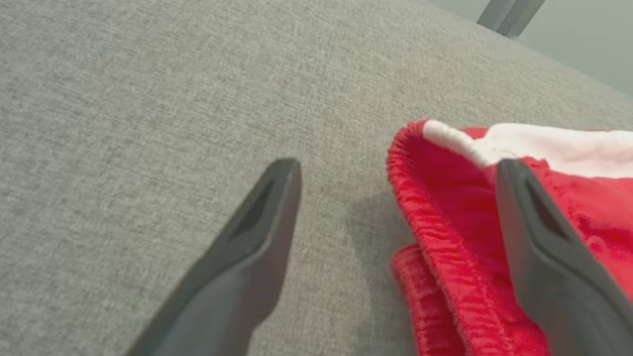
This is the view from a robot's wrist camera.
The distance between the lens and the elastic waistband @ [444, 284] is 127 mm.
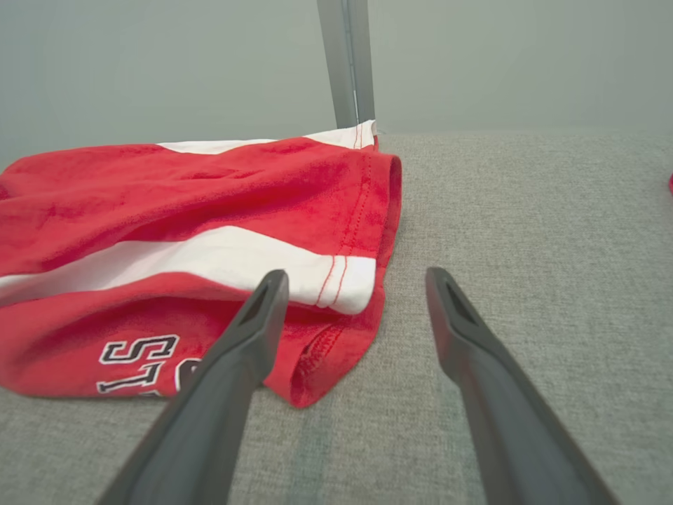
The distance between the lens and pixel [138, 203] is 186 mm.
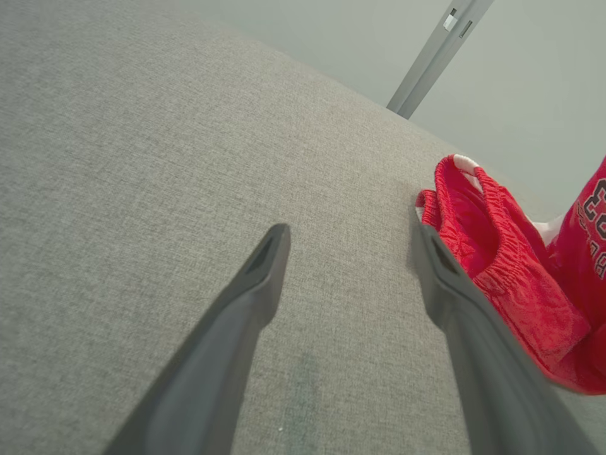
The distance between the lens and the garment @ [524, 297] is 176 mm.
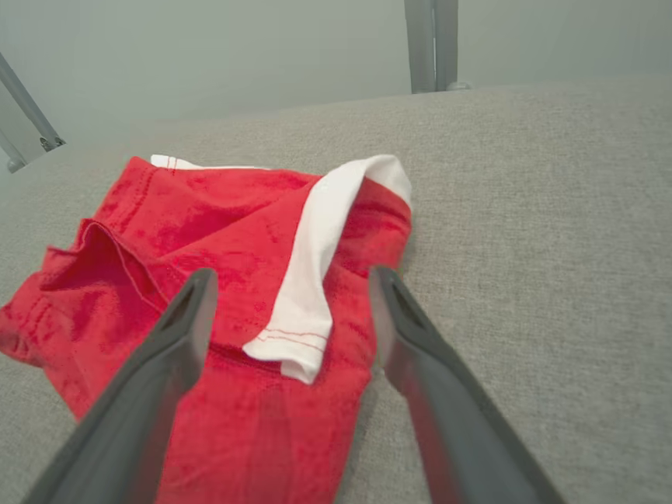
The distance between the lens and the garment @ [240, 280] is 168 mm.
